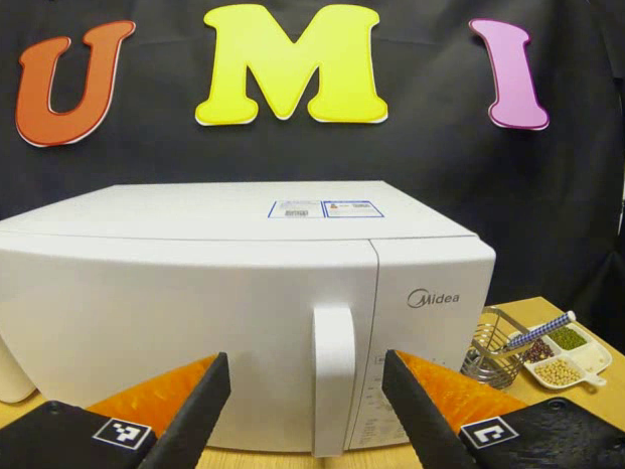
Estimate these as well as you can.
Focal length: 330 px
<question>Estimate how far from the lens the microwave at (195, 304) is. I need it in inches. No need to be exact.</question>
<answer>6 in</answer>
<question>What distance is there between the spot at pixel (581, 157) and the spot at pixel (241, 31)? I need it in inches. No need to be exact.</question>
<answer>31 in</answer>
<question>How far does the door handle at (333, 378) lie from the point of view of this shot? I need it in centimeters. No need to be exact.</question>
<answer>15 cm</answer>
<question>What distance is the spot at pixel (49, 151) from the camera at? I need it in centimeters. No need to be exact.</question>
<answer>44 cm</answer>
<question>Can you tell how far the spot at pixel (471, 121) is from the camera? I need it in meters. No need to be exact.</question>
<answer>0.51 m</answer>
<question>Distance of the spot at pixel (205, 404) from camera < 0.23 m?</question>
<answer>yes</answer>
